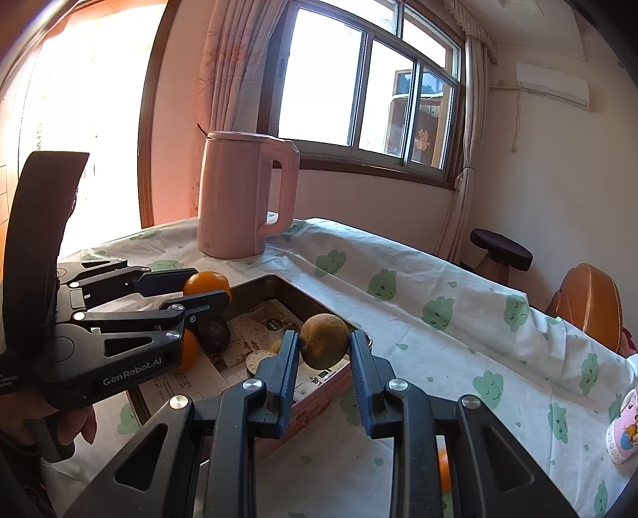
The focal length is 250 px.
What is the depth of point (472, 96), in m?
1.378
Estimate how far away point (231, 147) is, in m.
0.322
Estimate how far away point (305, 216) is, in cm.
130.8
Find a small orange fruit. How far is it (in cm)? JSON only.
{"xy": [204, 281], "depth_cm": 16.9}
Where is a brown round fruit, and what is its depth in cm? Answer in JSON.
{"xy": [324, 335], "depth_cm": 11.3}
